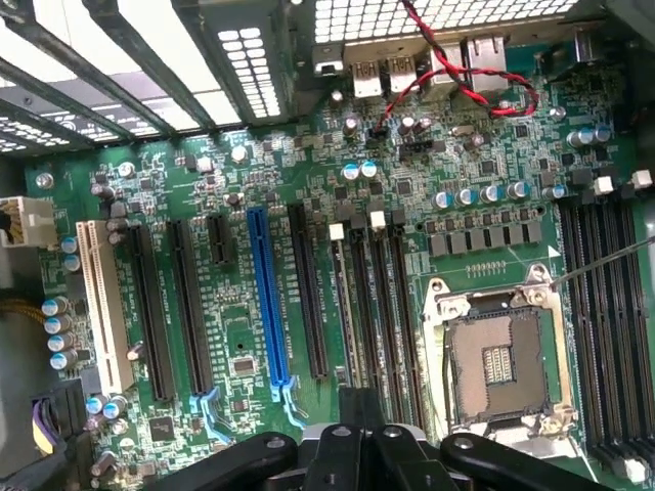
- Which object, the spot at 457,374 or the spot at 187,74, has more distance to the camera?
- The spot at 457,374
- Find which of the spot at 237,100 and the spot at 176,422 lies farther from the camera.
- The spot at 176,422
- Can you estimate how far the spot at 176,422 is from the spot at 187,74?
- 172 millimeters
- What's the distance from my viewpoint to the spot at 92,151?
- 206 millimeters
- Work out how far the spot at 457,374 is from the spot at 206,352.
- 134 millimeters
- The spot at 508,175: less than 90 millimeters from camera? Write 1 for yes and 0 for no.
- 0
